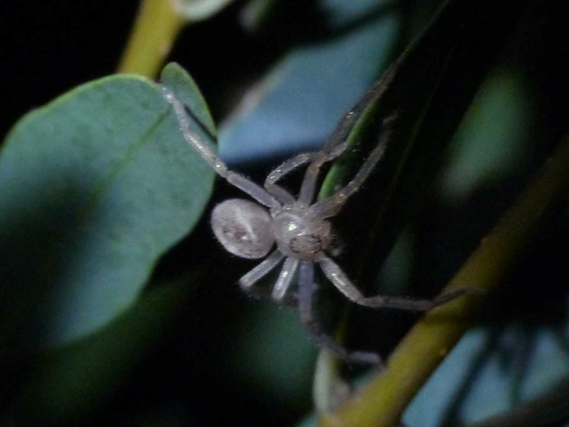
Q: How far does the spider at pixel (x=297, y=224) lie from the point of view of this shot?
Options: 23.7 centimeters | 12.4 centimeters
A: 12.4 centimeters
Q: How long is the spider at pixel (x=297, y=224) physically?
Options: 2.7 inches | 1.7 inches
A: 1.7 inches
